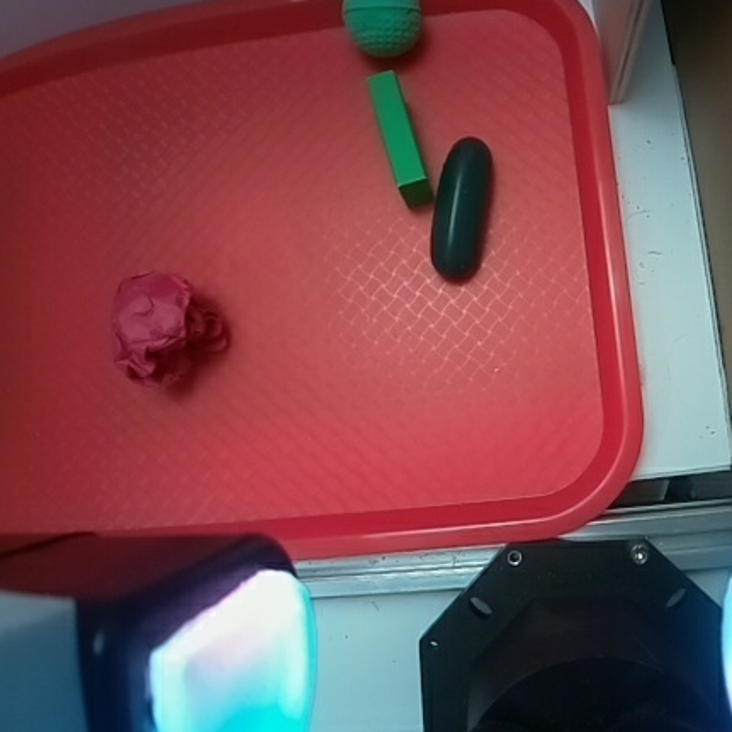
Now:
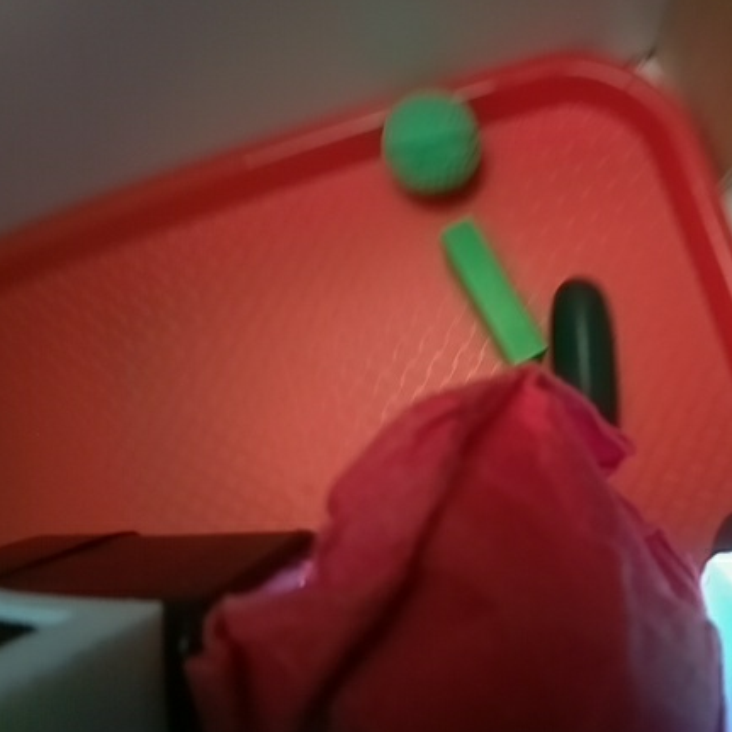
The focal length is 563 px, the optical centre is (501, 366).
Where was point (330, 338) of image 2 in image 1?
[273, 154]
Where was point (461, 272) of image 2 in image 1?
[377, 113]
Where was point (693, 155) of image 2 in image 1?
[592, 62]
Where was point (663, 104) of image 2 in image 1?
[578, 18]
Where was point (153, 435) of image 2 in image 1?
[124, 203]
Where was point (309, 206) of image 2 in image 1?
[284, 52]
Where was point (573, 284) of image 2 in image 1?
[464, 140]
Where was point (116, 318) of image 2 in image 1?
[120, 112]
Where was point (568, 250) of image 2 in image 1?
[475, 121]
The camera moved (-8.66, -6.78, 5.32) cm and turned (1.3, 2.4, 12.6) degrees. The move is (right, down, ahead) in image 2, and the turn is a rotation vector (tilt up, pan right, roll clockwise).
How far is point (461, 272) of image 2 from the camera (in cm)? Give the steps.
Same point in image 1: (377, 113)
Lens distortion: small
Corrected for the turn = (377, 113) rotated by (-1.3, -2.4, -12.6) degrees = (302, 161)
Disparity in x = 302 - 461 = -159 px
Pixels from centre = 302 - 501 = -199 px
Depth = (focal length · move right - pixels from centre · move ahead) / disparity = (563 · (-8.66) - (-199) · 5.32) / (-159) = (-4875.58 - (-1058.68)) / (-159) = -3816.9 / (-159) = 24.0 cm
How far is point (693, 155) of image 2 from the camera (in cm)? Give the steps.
Same point in image 1: (592, 62)
Lens distortion: too large to triangulate
Depth by eye ≈ 24.9 cm
